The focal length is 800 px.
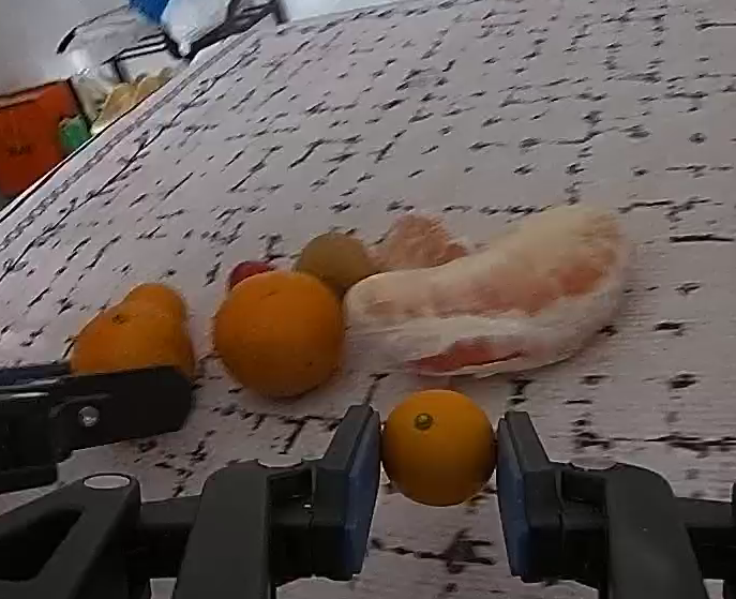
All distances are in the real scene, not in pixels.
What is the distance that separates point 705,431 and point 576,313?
0.05 meters

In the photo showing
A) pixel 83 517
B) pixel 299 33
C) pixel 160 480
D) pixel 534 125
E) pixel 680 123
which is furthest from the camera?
pixel 299 33

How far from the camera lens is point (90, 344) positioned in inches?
9.39

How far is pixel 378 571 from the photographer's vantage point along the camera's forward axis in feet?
0.59

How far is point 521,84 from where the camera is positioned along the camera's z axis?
36.1cm

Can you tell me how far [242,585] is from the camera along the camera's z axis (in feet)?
0.23

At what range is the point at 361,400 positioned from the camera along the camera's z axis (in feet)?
0.76

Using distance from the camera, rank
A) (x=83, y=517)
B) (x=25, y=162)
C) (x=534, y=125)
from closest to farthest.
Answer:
1. (x=83, y=517)
2. (x=534, y=125)
3. (x=25, y=162)

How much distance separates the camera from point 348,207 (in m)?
0.31

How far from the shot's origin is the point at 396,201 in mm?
302

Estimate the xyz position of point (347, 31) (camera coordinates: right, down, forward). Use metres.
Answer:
(-0.016, -0.179, 0.517)

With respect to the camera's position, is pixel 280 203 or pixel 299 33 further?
pixel 299 33

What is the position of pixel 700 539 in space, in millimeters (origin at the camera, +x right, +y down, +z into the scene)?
(37, 28, 83)

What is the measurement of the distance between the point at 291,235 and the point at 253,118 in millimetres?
150

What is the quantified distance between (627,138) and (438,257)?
0.10 meters

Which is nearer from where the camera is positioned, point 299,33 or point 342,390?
point 342,390

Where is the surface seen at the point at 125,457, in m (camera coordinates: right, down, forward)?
(-0.076, 0.050, 0.240)

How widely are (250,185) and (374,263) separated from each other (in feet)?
0.37

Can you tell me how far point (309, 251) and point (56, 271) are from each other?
152 millimetres

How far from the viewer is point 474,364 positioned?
0.21 metres

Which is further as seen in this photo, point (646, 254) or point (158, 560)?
point (646, 254)

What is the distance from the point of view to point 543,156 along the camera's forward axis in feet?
0.97
